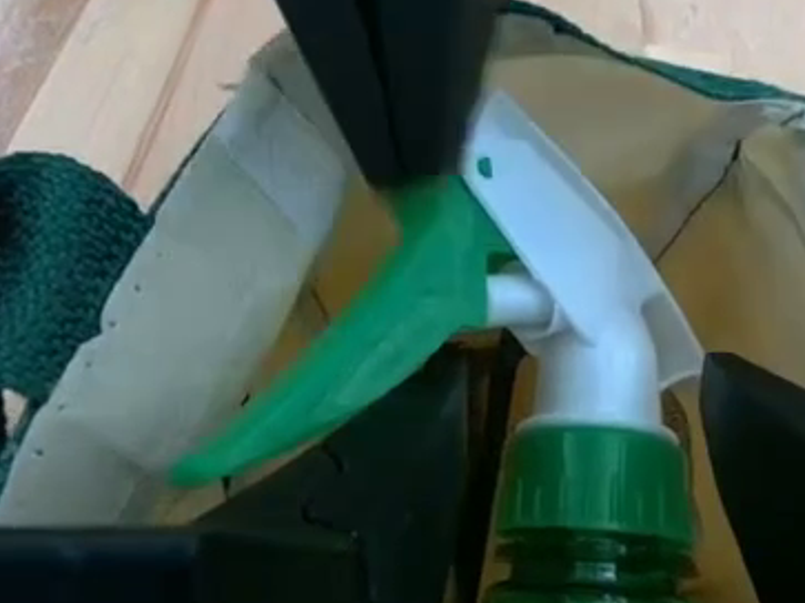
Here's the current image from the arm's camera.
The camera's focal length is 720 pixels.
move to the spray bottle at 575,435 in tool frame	Left: 0.001 m; down: 0.006 m; back: 0.005 m.
